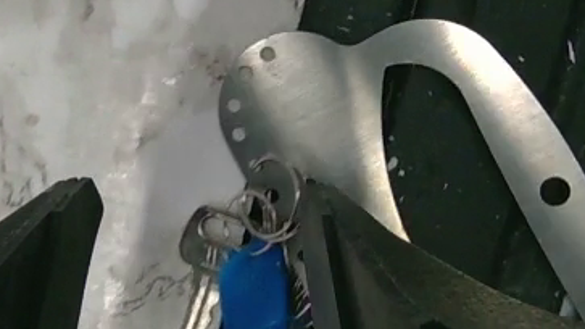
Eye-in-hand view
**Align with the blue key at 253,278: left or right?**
right

